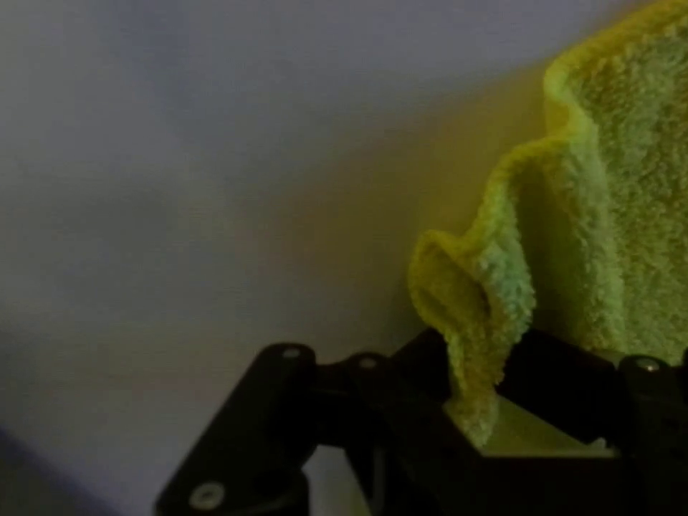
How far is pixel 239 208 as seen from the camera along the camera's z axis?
0.481 ft

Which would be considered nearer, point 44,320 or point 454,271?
point 454,271

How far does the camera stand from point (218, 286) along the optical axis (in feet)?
0.521

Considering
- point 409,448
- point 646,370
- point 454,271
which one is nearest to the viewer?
point 409,448

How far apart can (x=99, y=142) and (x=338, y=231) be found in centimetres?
6.5

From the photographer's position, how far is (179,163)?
14.0cm

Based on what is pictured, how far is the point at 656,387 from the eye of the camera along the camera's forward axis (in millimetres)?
108

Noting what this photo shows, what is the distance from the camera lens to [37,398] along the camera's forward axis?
17.7cm

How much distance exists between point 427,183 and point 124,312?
0.098 m

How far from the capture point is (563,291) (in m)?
0.142

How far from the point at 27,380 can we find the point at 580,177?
0.572ft

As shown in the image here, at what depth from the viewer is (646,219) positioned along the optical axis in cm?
13.9

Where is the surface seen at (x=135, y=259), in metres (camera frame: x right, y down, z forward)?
(-0.059, 0.000, 0.153)

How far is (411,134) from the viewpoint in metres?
0.137

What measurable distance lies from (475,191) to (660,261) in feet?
0.185

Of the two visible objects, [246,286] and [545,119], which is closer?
[545,119]

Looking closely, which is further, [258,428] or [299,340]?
[299,340]

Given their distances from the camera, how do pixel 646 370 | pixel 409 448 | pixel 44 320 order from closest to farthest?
pixel 409 448
pixel 646 370
pixel 44 320

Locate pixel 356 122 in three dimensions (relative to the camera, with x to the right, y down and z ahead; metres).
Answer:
(0.003, -0.035, 0.135)

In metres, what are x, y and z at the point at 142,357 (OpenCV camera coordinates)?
(-0.063, 0.031, 0.170)

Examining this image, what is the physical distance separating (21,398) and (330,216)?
0.119 metres

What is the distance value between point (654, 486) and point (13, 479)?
19.2 cm

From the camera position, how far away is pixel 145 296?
0.523 ft
